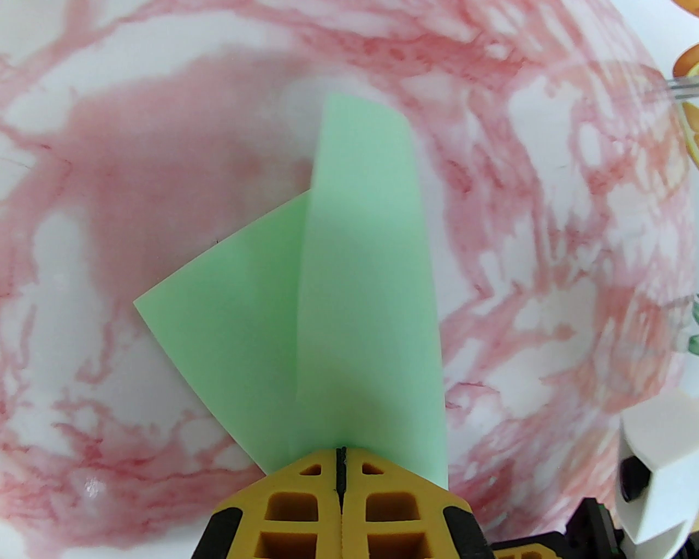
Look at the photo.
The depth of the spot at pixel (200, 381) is 78 mm.
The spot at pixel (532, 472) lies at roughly 144 mm from the camera.
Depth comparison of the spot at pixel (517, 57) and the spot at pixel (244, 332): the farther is the spot at pixel (517, 57).
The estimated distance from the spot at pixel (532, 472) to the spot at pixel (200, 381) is 160 mm.
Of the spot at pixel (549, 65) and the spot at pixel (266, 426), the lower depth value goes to the spot at pixel (266, 426).
